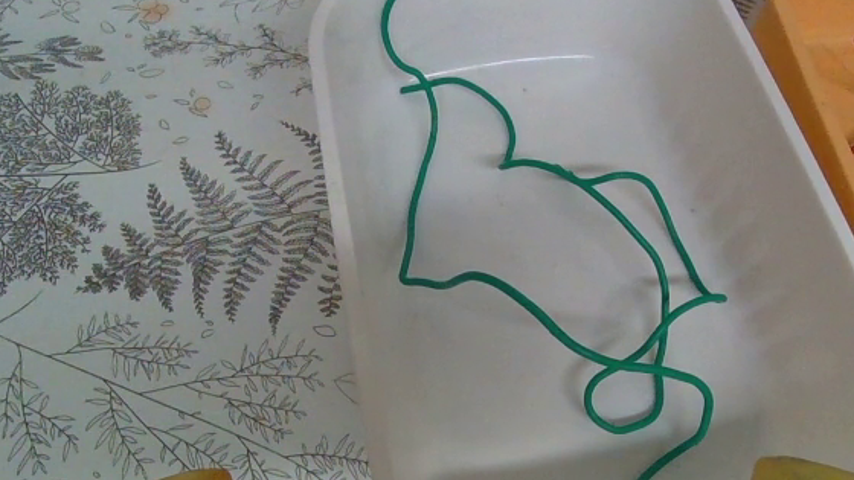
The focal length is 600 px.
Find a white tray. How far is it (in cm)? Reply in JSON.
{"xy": [751, 215], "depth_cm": 23.0}
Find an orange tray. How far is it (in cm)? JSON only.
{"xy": [819, 139], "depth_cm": 21.2}
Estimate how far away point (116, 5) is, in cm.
29.6
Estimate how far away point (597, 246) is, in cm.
25.5
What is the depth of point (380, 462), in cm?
15.8
